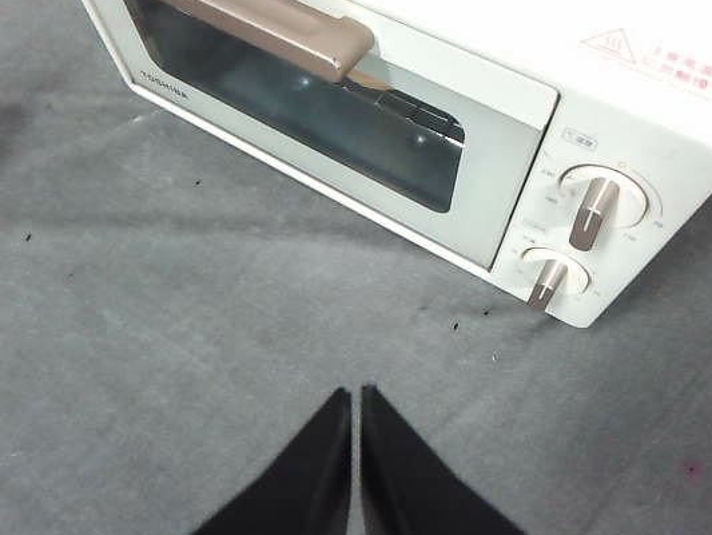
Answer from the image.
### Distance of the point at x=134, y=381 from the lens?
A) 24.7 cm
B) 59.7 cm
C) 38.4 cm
C

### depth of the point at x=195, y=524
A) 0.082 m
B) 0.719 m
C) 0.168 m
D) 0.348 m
D

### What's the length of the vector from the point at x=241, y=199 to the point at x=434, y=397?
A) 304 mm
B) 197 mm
B

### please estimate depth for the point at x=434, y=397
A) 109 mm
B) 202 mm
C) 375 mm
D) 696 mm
C

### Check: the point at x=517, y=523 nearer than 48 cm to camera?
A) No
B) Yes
B

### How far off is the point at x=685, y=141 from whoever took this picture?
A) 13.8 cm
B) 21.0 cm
B

